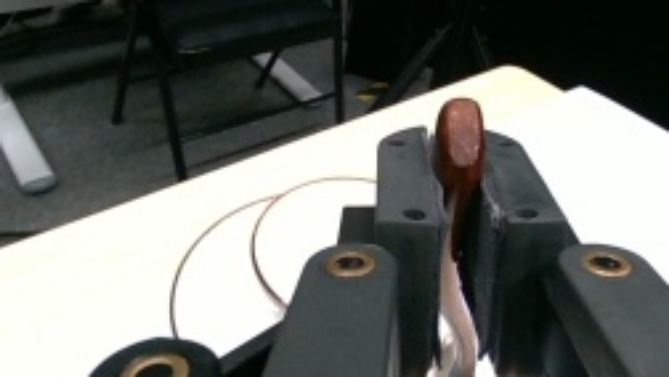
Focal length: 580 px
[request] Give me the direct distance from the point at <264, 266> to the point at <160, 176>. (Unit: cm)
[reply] 121.3 centimetres
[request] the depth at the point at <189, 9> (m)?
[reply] 1.191 metres
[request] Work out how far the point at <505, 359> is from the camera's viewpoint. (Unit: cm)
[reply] 8.6 centimetres
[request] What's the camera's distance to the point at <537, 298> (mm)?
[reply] 82 millimetres
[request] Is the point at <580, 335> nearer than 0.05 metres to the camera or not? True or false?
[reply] False
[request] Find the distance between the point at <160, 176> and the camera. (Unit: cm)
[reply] 147.7 centimetres
